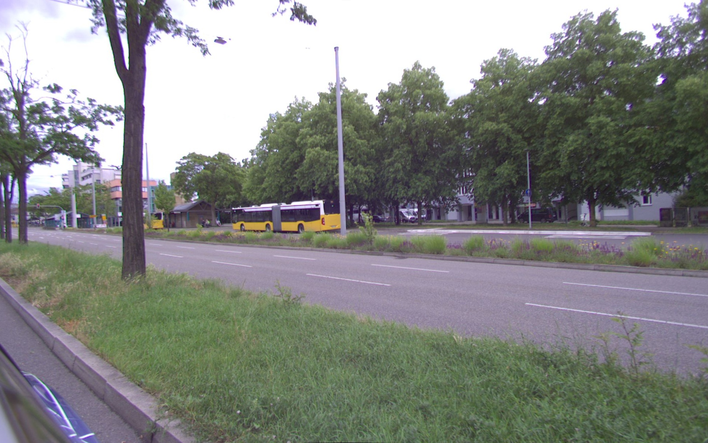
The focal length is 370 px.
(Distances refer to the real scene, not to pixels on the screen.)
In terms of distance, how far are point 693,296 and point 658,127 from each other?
79.6 ft

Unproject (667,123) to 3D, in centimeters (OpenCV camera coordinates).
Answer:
(2014, -595, 2319)

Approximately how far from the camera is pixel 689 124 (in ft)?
66.3

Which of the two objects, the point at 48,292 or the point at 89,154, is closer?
the point at 48,292

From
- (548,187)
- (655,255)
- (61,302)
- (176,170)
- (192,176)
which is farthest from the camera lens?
(192,176)

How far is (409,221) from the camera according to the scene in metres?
59.0

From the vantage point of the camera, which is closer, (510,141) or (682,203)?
(510,141)

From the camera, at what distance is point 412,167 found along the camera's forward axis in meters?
36.4

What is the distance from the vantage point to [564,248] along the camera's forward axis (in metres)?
12.0

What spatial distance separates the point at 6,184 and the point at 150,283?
28712 mm

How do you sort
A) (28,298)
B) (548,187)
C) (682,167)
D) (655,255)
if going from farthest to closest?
(548,187)
(682,167)
(655,255)
(28,298)

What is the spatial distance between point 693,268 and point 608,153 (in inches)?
683

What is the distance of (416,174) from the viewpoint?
37.8 metres

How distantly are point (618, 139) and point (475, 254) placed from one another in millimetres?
17881

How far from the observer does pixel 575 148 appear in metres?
24.9

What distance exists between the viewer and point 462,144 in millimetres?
32373

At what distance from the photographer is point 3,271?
11.9 m

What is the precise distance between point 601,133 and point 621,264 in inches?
691

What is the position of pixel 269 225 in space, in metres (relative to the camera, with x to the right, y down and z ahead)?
(-8.55, 0.59, 39.54)

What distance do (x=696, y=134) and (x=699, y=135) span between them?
0.26 metres

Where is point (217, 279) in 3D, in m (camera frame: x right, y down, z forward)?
(-3.83, 1.68, 10.77)

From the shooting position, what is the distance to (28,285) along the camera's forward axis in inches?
335
